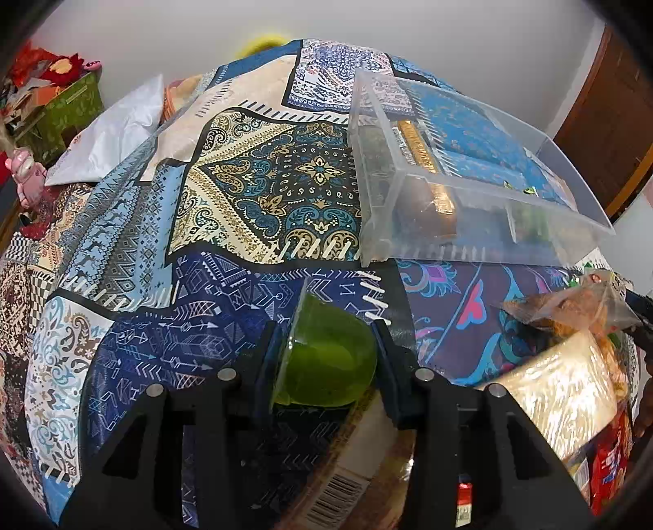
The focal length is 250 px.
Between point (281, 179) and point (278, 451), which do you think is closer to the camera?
point (278, 451)

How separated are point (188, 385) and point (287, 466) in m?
0.06

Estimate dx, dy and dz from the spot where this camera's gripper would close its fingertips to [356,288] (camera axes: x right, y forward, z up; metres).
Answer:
(0.017, 0.012, 0.021)

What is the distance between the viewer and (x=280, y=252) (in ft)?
0.52

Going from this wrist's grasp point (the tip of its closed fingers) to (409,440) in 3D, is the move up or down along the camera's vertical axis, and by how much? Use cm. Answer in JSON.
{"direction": "down", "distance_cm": 3.3}

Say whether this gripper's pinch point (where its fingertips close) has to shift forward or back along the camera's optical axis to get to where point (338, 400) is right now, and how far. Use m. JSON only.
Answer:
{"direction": "back", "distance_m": 0.038}

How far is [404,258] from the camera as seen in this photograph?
0.15 meters

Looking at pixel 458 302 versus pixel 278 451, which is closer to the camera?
pixel 278 451

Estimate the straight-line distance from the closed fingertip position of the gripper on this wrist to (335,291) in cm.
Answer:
2.2

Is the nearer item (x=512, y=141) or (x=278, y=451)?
(x=278, y=451)

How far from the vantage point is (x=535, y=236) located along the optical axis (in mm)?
126

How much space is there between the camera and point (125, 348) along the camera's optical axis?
11.1cm

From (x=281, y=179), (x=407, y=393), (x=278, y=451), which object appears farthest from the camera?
(x=281, y=179)

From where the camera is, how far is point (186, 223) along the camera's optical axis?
14.8 centimetres

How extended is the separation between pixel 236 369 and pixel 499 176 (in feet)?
1.03

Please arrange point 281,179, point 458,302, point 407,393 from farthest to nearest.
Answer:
point 281,179 > point 458,302 > point 407,393

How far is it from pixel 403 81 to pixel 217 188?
18.8 cm

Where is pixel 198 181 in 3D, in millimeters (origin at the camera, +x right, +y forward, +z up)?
(-101, 171, 65)

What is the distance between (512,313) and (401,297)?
84 mm

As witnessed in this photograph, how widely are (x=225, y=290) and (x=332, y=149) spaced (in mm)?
163

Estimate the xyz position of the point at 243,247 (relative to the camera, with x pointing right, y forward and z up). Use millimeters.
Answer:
(-54, 156, 10)

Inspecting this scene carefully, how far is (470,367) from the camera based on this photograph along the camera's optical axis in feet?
0.37

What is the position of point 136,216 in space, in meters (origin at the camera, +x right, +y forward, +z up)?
(-0.172, 0.176, 0.043)

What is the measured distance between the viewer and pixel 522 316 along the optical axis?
0.12 metres

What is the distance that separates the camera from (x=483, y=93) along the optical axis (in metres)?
1.06

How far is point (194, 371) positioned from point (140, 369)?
0.05 m

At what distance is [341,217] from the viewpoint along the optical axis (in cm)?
17.3
